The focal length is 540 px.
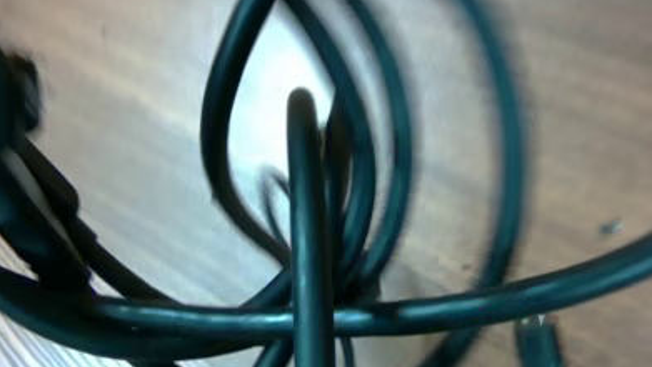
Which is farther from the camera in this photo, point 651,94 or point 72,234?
point 651,94

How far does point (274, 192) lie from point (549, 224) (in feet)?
0.55

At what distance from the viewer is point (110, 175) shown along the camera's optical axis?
1.345 ft

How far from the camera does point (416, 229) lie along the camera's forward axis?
31.5cm

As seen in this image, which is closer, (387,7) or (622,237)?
(622,237)

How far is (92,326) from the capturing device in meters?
0.10

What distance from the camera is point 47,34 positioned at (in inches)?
18.83

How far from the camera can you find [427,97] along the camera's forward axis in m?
0.33

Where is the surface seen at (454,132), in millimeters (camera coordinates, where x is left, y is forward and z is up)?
(-75, 321, 29)

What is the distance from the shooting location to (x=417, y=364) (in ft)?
0.97

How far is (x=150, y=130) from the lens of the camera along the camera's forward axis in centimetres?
40.6

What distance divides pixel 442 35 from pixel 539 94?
0.07m

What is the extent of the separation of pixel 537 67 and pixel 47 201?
0.920ft

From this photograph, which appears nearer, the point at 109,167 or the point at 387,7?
the point at 387,7

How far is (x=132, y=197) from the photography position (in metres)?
0.40

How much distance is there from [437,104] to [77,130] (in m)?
0.29

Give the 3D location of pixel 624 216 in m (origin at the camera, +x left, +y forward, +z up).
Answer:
(-0.152, 0.277, -0.017)
